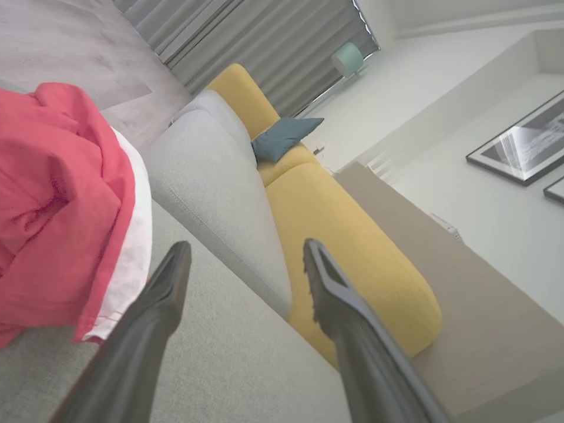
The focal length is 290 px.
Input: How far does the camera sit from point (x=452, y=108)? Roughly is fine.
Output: around 200 centimetres
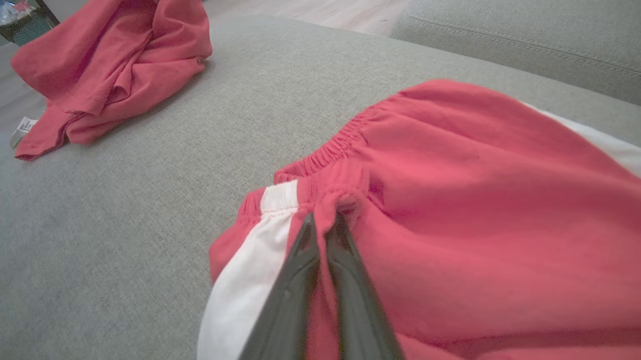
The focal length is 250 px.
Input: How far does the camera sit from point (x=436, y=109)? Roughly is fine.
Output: around 13 centimetres
